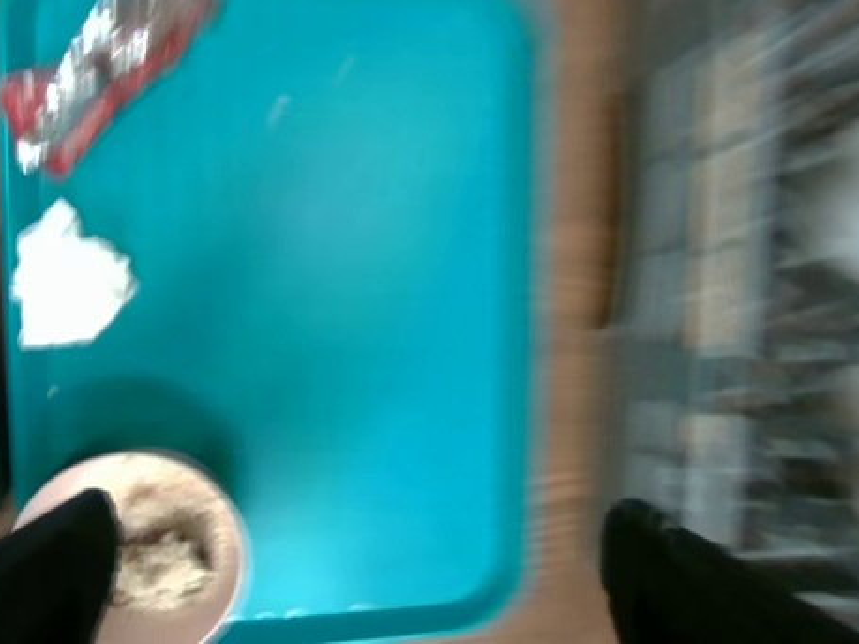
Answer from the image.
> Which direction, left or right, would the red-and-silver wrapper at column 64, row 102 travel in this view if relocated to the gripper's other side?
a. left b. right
b
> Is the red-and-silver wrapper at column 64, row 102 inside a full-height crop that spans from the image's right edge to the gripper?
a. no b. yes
a
